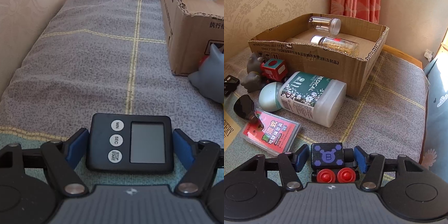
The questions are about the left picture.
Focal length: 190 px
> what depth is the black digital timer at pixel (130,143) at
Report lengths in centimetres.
approx. 13.7 cm
